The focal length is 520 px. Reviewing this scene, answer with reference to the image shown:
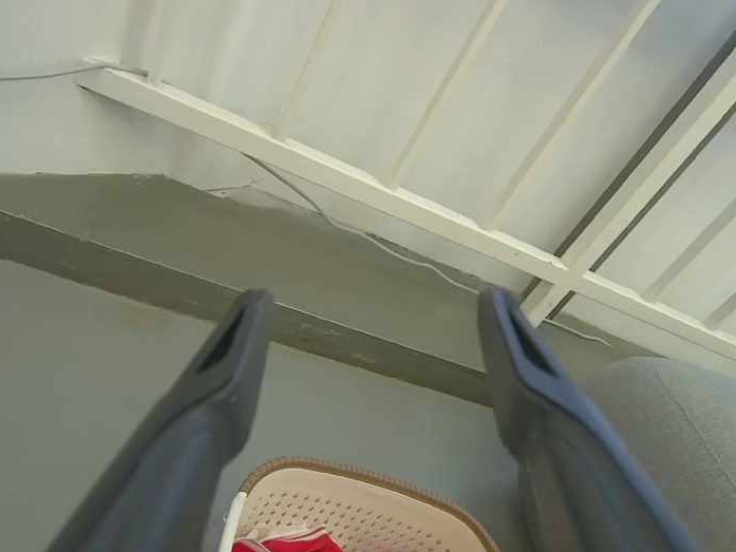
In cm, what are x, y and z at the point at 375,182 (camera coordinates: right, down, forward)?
(1.0, -15.1, 83.8)

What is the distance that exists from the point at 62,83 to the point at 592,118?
0.888 meters

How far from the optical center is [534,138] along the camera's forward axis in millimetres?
1055

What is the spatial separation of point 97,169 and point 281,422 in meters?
0.494

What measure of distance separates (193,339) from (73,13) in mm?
445

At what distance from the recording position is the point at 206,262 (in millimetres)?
771

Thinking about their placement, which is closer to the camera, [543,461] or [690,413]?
[543,461]

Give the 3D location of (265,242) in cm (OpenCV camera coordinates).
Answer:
(-17.8, -5.8, 89.3)

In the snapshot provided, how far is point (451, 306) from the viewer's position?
102.5 centimetres

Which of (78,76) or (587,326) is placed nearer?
(78,76)

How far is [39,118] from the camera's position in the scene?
2.227ft

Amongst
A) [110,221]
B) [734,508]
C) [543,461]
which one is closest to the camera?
[543,461]

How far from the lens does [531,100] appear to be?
101.2 cm

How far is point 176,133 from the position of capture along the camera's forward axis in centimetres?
86.7

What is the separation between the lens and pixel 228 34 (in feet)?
2.626

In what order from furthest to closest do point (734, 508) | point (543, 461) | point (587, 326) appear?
point (587, 326), point (734, 508), point (543, 461)

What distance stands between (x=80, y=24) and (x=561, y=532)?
30.29 inches

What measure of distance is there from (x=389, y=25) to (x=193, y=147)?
1.332ft

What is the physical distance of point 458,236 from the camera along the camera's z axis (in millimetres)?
898

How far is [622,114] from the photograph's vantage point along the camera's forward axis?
3.237ft

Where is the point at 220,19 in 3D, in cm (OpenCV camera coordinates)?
(-22.5, -38.9, 77.6)

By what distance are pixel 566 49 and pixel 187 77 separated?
0.674m

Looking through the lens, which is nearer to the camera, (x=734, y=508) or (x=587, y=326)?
(x=734, y=508)
